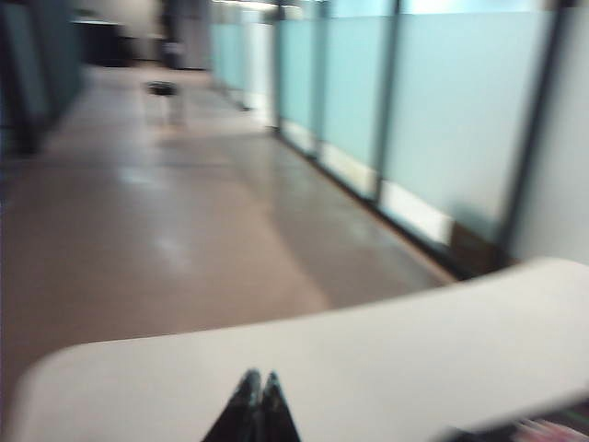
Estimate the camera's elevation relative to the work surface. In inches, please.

10.9

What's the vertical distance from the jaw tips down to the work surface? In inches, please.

8.0

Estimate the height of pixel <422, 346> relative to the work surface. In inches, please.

0.0

